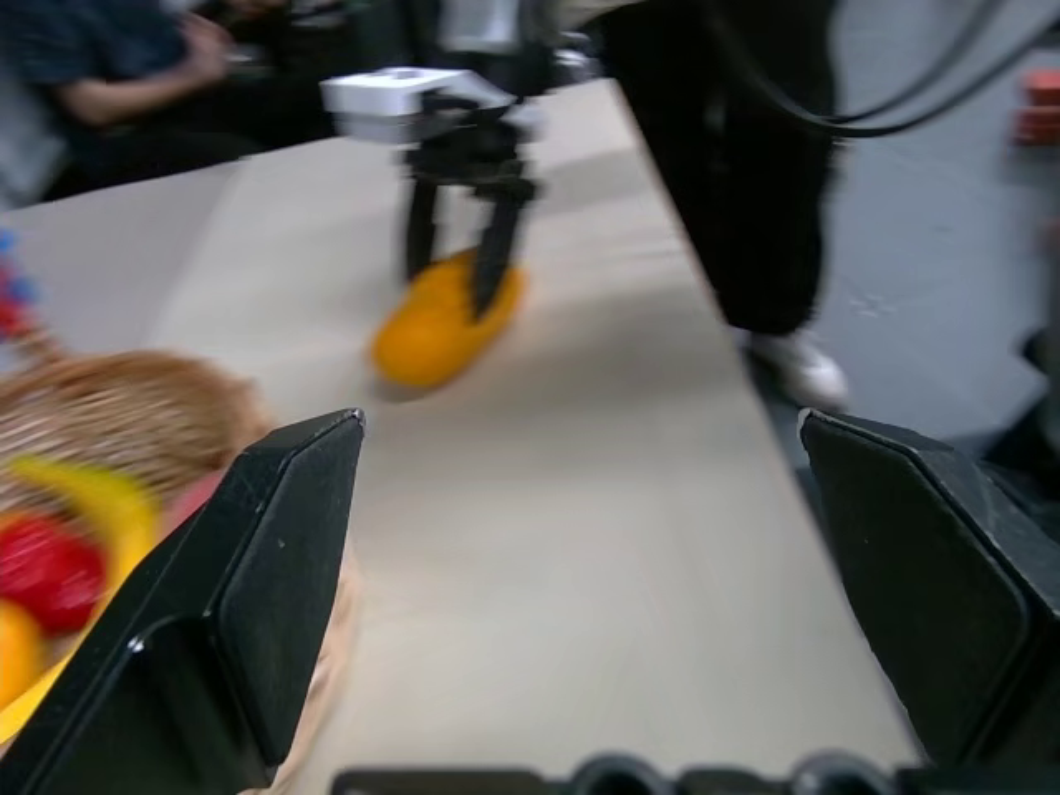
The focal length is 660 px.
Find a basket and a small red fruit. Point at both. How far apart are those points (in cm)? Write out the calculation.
Basket: at (159, 418), depth ≈ 29.5 cm
Small red fruit: at (50, 570), depth ≈ 27.7 cm
Gap across the image ≈ 7.5 cm
Depth gap = 29.5 − 27.7 = 1.8 cm
Distance = √(gap across the image² + depth gap²) = √(7.5² + 1.8²) = 7.7 cm
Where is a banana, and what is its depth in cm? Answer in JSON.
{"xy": [116, 505], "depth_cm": 28.8}
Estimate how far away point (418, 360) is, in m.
0.35
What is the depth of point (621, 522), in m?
0.29
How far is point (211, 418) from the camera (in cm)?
28.4
